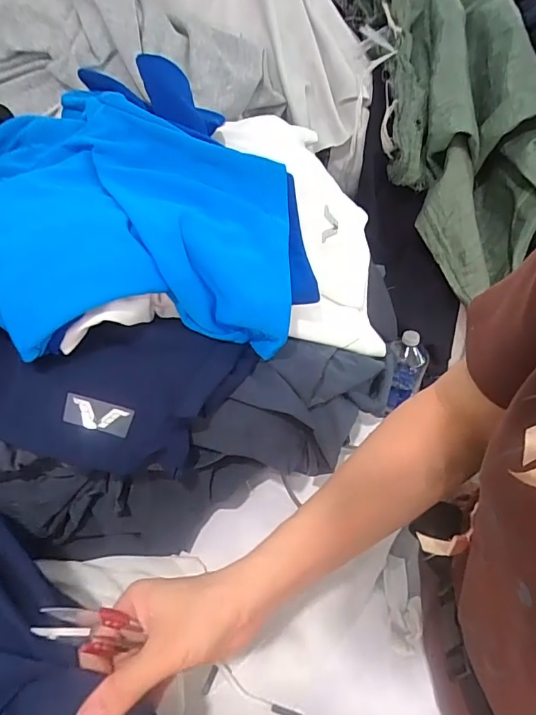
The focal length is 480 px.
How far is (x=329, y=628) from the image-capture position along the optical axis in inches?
18.23

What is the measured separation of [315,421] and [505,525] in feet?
0.808

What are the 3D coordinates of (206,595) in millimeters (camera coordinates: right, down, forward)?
(-38, 151, 319)

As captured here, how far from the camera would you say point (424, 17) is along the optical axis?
96.5 cm

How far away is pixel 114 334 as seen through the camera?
1.392 feet

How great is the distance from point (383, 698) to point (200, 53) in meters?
0.839

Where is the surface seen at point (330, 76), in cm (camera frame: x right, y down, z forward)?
(11.8, -53.5, 87.1)

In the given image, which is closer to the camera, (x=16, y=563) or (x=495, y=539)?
(x=495, y=539)

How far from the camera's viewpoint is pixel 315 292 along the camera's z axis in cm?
46.5

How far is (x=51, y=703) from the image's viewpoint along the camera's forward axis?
298 millimetres

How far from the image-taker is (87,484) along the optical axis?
0.475 metres

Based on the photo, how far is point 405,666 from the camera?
0.447 metres

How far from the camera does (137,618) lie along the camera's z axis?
32.7 cm

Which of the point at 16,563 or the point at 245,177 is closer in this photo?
the point at 16,563

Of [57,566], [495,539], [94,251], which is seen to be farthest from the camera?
[57,566]

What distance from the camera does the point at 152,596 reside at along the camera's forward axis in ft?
1.074

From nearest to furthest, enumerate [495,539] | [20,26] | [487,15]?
[495,539] < [20,26] < [487,15]

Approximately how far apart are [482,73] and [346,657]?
3.431ft

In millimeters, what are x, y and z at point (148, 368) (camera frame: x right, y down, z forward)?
(-102, 8, 420)

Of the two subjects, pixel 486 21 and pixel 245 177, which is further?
pixel 486 21

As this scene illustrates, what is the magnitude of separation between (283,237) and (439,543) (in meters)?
0.308

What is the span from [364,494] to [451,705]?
0.175 m

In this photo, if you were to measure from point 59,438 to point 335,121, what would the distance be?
745 millimetres
